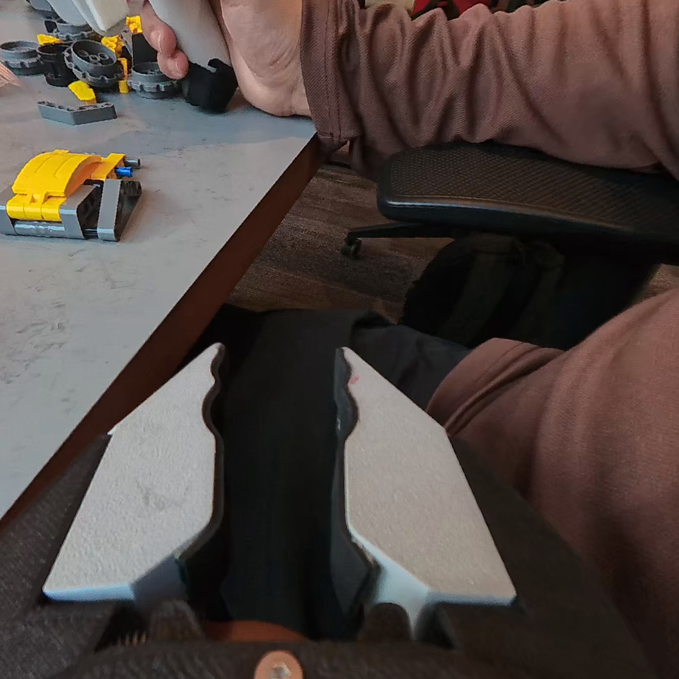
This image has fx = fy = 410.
**Question:** Which is nearer to us in this shot, the spot at pixel <538, 1> or the tabletop at <4, 376>?
**Answer:** the tabletop at <4, 376>

**Question:** Please tell me the depth of the spot at pixel <431, 340> as seen from the camera.
**Answer:** 30.6 centimeters

**Question:** State how much farther from the camera the spot at pixel <364, 260> is than the spot at pixel <646, 412>.
**Answer:** 127.7 centimeters

